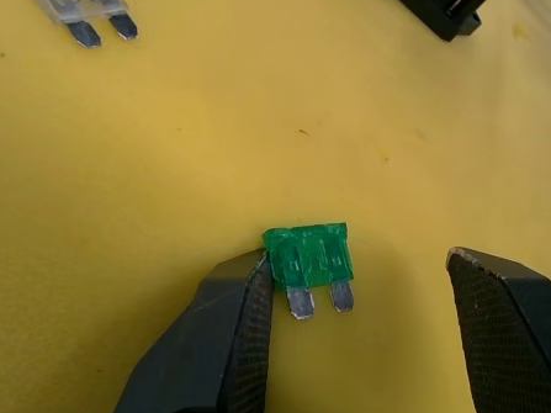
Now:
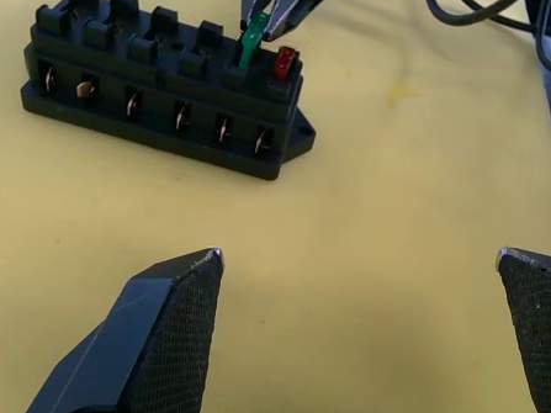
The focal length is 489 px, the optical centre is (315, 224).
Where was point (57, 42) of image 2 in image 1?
out of view
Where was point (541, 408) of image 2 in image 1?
on the gripper
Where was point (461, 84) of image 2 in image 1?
out of view
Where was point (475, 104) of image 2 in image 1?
out of view
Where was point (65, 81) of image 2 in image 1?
out of view
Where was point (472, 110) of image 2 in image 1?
out of view
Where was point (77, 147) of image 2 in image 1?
out of view
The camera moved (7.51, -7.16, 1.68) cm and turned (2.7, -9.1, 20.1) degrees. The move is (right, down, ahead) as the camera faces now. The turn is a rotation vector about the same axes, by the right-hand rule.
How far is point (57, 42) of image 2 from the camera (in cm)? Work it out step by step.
Match in image 1: out of view, so can't triangulate
Depth by eye ≈ 16.2 cm
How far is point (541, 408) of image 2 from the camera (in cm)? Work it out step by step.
Match in image 1: it moves with the camera, so can't triangulate
Depth by eye ≈ 8.2 cm
